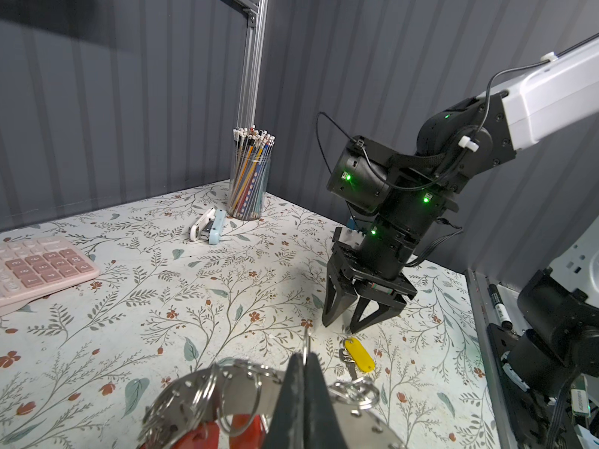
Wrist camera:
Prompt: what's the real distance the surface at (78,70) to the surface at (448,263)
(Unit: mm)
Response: 862 millimeters.

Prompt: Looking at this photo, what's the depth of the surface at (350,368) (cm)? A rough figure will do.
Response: 32 centimeters.

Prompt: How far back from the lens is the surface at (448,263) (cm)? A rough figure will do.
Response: 65 centimeters.

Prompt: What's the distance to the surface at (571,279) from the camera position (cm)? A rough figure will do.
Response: 30 centimeters.

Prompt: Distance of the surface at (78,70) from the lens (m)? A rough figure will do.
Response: 0.43 meters.

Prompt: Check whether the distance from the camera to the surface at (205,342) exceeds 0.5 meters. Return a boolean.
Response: False

